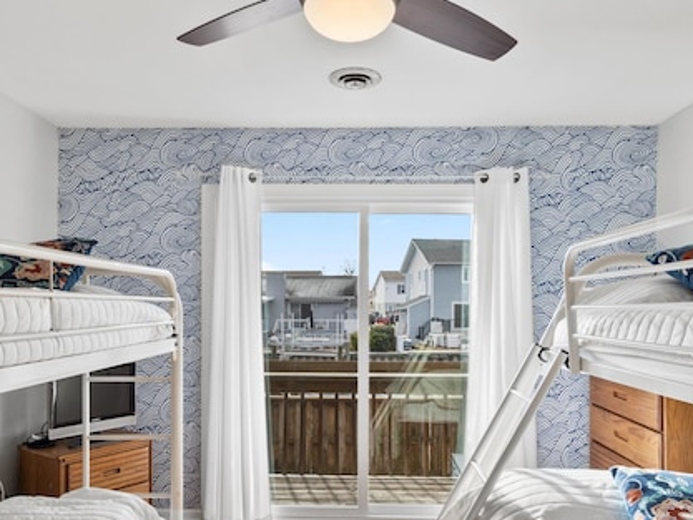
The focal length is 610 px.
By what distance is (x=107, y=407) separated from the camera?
3.43 m

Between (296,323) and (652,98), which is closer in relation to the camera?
(652,98)

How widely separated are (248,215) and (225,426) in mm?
1298

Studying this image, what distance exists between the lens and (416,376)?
3902mm

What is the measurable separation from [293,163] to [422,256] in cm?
102

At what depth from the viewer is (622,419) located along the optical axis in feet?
10.2

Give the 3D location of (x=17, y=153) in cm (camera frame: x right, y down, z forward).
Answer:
(-182, -58, 345)

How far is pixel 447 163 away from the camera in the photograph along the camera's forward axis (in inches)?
151

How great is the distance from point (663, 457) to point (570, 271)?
1387mm

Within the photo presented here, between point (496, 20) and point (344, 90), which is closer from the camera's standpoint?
point (496, 20)

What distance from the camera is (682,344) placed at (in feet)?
4.29

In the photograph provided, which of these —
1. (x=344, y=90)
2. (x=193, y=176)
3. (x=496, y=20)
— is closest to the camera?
(x=496, y=20)

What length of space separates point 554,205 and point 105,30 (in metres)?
2.64

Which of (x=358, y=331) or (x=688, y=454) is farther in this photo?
(x=358, y=331)

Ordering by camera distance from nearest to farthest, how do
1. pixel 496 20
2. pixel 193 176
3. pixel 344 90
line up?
pixel 496 20
pixel 344 90
pixel 193 176

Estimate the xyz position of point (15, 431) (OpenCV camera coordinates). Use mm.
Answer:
(-1840, 957, 3347)

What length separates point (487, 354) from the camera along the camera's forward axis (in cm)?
364

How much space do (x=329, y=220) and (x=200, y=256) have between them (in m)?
0.86

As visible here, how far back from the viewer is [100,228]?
3.86m

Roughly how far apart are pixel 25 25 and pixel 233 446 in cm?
240

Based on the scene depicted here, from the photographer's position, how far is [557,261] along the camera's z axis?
374 centimetres

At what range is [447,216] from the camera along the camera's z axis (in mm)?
3950

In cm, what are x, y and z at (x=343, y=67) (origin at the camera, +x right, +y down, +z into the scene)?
(-1, -90, 292)
